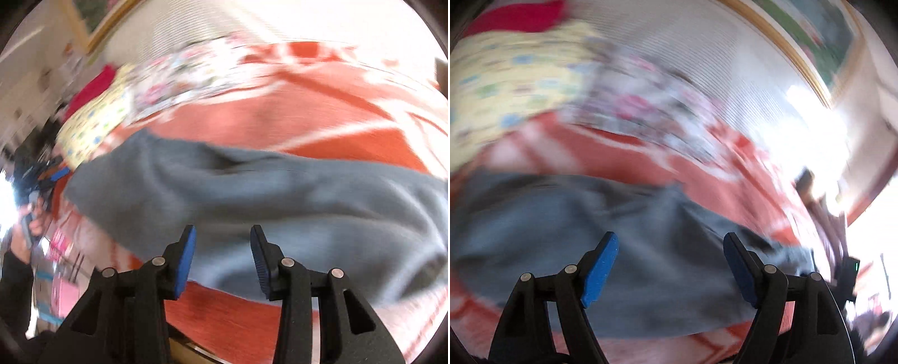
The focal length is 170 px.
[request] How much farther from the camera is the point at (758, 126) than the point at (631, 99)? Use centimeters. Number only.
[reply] 29.0
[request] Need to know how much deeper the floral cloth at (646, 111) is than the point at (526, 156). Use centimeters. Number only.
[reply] 15.0
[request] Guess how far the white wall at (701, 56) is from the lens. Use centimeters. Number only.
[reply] 41.0
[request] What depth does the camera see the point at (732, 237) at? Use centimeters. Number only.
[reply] 10.0
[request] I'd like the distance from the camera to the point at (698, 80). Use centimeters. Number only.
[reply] 47.6
